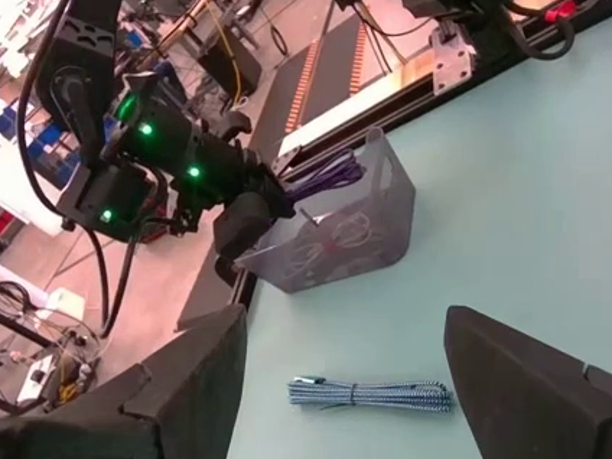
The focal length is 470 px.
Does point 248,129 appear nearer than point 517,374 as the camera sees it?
No

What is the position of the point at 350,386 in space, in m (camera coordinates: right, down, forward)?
(0.038, 0.134, 0.396)

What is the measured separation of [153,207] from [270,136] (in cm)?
280.7

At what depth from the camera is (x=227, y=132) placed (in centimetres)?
51.7

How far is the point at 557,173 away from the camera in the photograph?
0.413 metres

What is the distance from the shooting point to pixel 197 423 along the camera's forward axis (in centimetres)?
7.1

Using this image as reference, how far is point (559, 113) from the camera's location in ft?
1.505

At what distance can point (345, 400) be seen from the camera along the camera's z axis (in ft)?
1.287

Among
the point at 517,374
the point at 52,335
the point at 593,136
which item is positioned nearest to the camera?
the point at 517,374

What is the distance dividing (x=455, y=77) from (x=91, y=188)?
43.4 cm

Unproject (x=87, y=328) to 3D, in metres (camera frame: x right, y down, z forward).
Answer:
(-1.555, 0.704, 3.291)

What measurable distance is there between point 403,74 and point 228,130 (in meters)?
0.313

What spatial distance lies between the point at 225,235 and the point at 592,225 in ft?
1.006

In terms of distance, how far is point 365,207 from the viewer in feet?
1.476

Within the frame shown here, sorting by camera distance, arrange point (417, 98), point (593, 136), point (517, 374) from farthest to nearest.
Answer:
point (417, 98)
point (593, 136)
point (517, 374)

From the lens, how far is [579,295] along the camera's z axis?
331 millimetres

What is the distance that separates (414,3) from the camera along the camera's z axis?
1.681ft

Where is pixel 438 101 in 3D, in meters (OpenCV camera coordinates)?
(0.170, -0.164, 0.604)

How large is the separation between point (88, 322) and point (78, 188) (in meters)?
3.297

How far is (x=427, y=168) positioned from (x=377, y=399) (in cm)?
28.2

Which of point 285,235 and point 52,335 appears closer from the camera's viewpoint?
point 285,235

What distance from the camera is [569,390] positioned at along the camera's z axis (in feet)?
0.215
